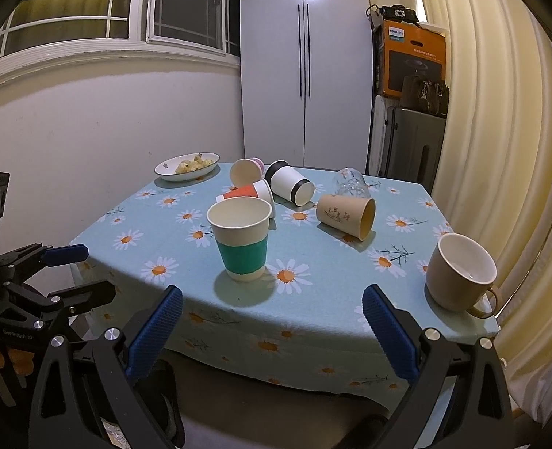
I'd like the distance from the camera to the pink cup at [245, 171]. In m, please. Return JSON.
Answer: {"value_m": 0.499}
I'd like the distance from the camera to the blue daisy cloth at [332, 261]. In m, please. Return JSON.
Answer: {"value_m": 0.314}
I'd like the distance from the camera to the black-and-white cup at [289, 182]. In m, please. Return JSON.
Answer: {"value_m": 0.434}
